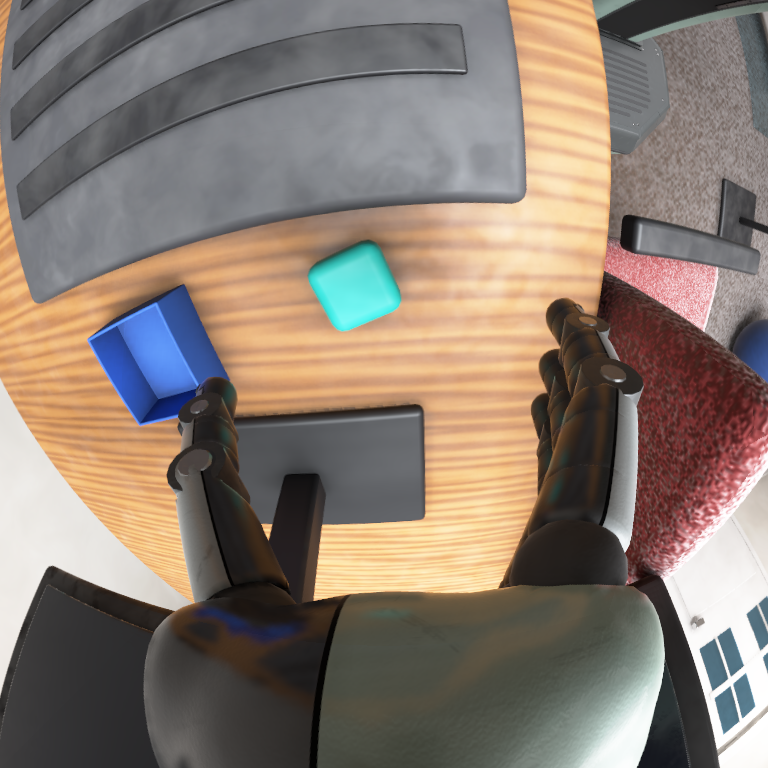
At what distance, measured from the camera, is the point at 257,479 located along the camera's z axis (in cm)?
34.4

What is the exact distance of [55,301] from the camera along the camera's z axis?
228mm

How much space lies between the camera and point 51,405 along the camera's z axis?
1.003 ft

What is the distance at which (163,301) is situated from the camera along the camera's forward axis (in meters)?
0.206

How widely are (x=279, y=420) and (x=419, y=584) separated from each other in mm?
449

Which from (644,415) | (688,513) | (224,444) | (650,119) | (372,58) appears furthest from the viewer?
(650,119)

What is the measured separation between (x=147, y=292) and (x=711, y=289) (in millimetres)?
962

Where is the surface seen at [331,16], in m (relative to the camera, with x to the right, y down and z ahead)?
(-0.033, -0.230, 0.114)

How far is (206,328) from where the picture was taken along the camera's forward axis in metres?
0.259

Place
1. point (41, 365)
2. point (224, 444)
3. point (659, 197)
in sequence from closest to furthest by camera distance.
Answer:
1. point (224, 444)
2. point (41, 365)
3. point (659, 197)

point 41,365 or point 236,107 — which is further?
point 41,365

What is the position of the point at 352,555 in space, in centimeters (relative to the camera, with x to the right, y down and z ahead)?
(-4.9, 26.6, 46.9)

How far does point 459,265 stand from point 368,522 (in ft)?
1.024

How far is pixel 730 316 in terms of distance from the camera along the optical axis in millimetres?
1007

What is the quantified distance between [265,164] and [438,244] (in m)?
0.134

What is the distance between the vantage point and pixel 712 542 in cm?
158.8

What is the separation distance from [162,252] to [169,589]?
2.313m

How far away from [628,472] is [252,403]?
12.14 inches

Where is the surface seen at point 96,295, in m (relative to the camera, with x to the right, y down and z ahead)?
(-0.280, -0.086, 0.231)

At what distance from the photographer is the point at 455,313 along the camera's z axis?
0.257 metres

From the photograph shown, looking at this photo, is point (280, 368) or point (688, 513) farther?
point (280, 368)

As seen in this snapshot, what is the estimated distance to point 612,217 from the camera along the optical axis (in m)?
0.844

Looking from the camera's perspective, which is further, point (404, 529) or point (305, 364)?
point (404, 529)
